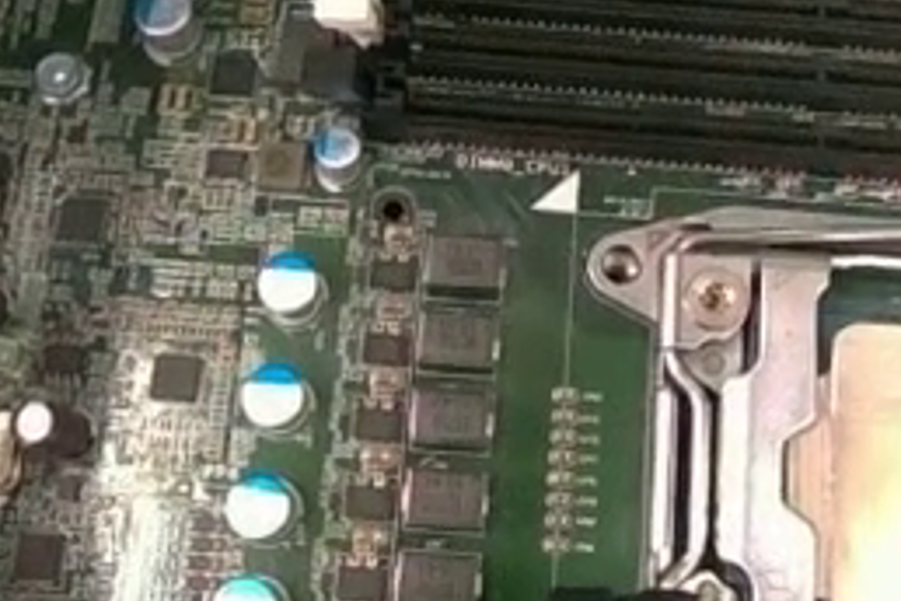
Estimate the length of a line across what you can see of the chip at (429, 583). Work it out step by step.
True size ≈ 1.1 cm
Opposite edges: (392, 583), (480, 583)
Size in pixels = 480 − 392 = 88 px
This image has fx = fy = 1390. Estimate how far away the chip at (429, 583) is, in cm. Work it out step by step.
Distance = focal length × true size ÷ size in pixels = 1390 × 1.1 ÷ 88 = 17.4 cm
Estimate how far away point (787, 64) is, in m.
0.203
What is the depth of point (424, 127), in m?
0.195
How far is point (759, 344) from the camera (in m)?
0.184
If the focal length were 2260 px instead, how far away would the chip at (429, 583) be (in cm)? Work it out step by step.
Distance = focal length × true size ÷ size in pixels = 2260 × 1.1 ÷ 88 = 28.2 cm
